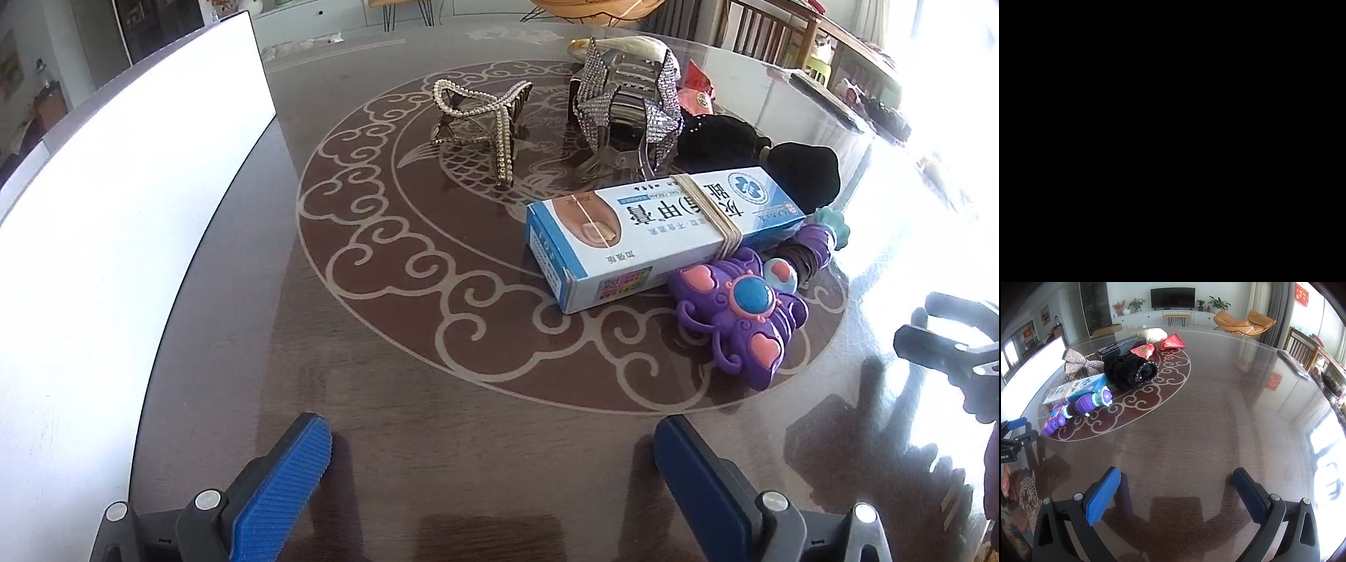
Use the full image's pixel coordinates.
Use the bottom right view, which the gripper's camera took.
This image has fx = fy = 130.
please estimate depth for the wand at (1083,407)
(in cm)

12.9

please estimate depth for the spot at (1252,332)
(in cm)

118.7

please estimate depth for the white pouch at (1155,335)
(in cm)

24.1

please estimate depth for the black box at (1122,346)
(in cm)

20.7

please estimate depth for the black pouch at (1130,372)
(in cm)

14.0

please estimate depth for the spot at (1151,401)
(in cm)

16.5

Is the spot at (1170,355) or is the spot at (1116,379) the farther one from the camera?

spot at (1170,355)

